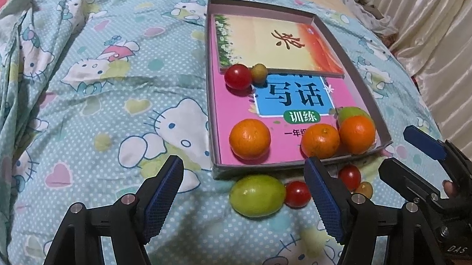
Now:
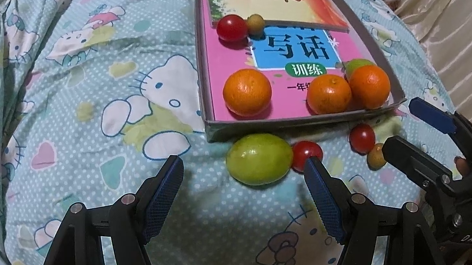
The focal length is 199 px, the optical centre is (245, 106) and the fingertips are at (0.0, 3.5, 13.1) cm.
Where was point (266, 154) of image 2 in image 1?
[263, 192]
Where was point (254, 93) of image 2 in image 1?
[256, 141]
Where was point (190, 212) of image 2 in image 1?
[198, 237]
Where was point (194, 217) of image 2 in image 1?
[200, 241]
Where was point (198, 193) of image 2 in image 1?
[205, 222]
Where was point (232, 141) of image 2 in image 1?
[235, 179]
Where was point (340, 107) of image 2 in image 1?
[329, 154]
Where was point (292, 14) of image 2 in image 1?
[292, 62]
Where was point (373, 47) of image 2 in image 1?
[365, 93]
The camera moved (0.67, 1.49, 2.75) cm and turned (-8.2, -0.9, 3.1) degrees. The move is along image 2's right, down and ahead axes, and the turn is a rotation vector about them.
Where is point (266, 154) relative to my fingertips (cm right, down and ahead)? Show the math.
Match in image 1: (263, 192)
Lens distortion: small
With the camera's turn undone = (263, 192) rotated by (8.2, 0.9, -3.1) degrees = (269, 159)
Shift in y = 159 − 154 = 5 px, too small to triangulate
Depth ≈ 13.2 cm
Right of the camera = (x − centre x) × depth / focal length = (266 − 245) × 13.2 / 199 = 1.4 cm
Down from the camera = (y − centre y) × depth / focal length = (154 − 106) × 13.2 / 199 = 3.2 cm
Offset = (right, down, depth) − fingertips = (1.4, 3.2, 13.2) − (0.0, 3.5, 13.1) = (1.4, -0.3, 0.1) cm
Would closing now pinch that exact spot? yes
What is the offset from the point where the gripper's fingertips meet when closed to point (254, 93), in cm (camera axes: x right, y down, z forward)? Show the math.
Match in image 1: (256, 141)
Lens distortion: too large to triangulate
Depth ≈ 14.4 cm
Right of the camera = (x − centre x) × depth / focal length = (254 − 245) × 14.4 / 199 = 0.7 cm
Down from the camera = (y − centre y) × depth / focal length = (93 − 106) × 14.4 / 199 = -0.9 cm
Offset = (right, down, depth) − fingertips = (0.7, -0.9, 14.4) − (0.0, 3.5, 13.1) = (0.7, -4.4, 1.3) cm
Would closing now pinch that exact spot? no
